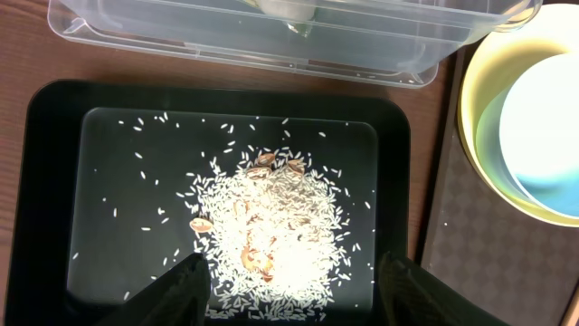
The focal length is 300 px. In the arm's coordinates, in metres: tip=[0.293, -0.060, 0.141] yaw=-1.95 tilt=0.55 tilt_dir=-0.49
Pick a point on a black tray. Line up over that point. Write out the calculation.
Black tray: pixel (63, 102)
Where the gripper would land: (277, 221)
Gap right in the image ≈ -0.162 m
Gap up in the image ≈ 0.090 m
Image right, in the arm's axes = (cos(yaw), sin(yaw)) = (cos(-1.95), sin(-1.95)) = (-0.370, -0.929)
Image up, in the arm's axes = (-sin(yaw), cos(yaw)) = (0.929, -0.370)
Move = gap right × image right + gap up × image up = -0.162 × (-0.370, -0.929) + 0.090 × (0.929, -0.370) = (0.144, 0.117) m
Goal = tip + move = (0.293, -0.060) + (0.144, 0.117) = (0.437, 0.057) m
Distance to move = √(0.144² + 0.117²) = 0.186 m
Lined up to begin with (within 0.02 m)? 0.186 ≥ 0.02, so no
